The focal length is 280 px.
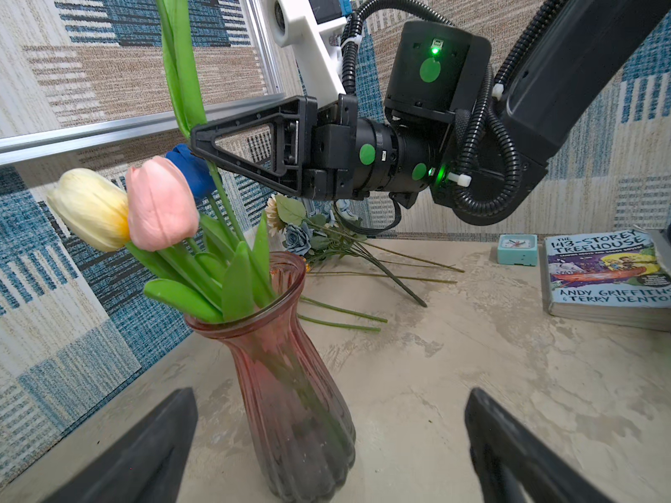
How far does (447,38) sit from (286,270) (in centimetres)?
21.2

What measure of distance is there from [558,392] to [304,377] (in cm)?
28.5

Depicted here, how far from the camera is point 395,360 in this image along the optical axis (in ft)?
1.332

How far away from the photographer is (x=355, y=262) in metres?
0.673

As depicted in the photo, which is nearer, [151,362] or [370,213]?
[151,362]

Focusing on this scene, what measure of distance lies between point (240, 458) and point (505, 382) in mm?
322

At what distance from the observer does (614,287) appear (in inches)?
15.55

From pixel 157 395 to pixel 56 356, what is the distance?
6.70 inches

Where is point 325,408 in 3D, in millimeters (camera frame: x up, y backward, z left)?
(-134, -261, 10)

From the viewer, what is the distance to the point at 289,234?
665 millimetres

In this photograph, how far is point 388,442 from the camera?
1.032ft

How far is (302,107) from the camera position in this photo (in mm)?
195

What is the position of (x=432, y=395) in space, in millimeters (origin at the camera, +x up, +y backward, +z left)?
(-162, -349, -116)

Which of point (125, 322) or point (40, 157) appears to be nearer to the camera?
point (40, 157)

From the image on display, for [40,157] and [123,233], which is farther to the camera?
[40,157]

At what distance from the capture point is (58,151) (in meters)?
0.386

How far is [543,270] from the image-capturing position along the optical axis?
1.622ft

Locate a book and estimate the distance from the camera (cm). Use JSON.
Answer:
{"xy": [612, 279], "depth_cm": 40.8}

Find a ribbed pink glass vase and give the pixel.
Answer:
(289, 392)
